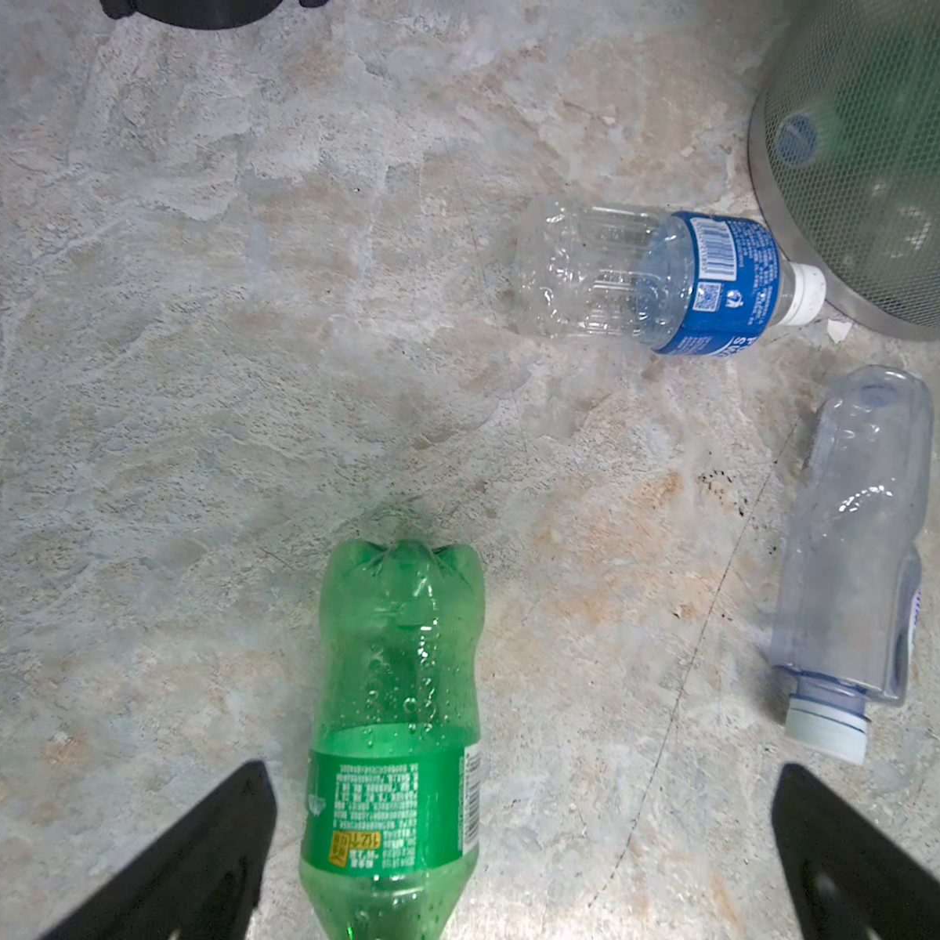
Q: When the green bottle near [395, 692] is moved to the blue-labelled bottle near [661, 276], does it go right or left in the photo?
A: Right.
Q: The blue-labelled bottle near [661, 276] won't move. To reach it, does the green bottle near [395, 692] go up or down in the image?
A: Up.
